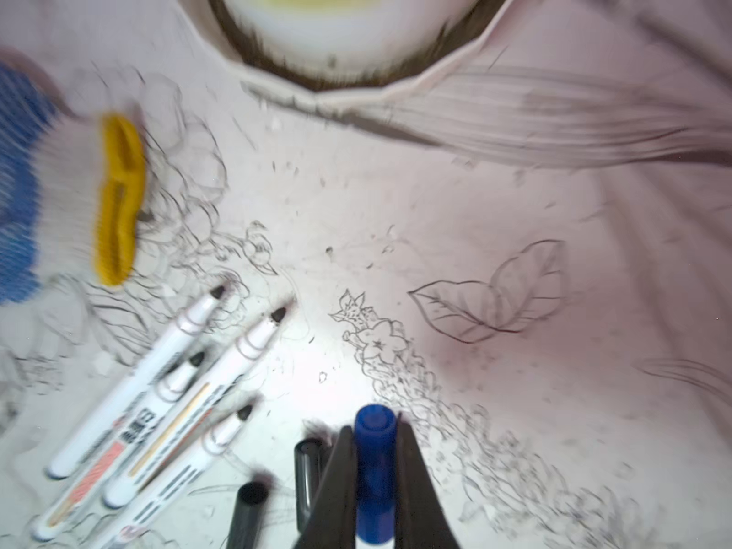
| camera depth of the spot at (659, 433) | 5.0 inches. |
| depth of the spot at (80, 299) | 6.4 inches. |
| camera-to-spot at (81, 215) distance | 5.9 inches. |
